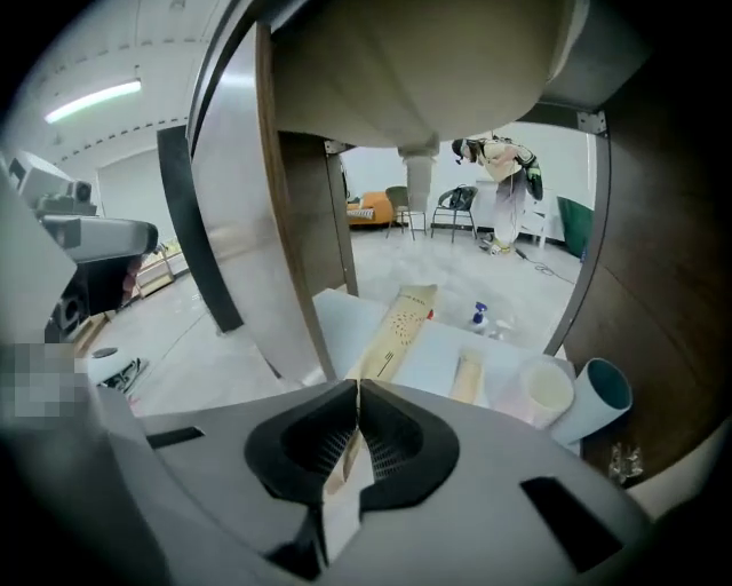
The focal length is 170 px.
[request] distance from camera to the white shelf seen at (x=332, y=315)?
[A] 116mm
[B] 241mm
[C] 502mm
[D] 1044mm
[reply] [C] 502mm
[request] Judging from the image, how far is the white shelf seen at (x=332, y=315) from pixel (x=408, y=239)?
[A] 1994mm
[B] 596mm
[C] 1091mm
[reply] [A] 1994mm
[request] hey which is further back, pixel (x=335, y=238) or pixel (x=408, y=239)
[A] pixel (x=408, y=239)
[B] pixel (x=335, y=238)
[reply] [A] pixel (x=408, y=239)
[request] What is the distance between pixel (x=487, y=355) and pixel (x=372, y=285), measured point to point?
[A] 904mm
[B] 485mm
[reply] [A] 904mm
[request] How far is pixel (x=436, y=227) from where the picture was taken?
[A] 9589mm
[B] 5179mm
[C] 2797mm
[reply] [C] 2797mm
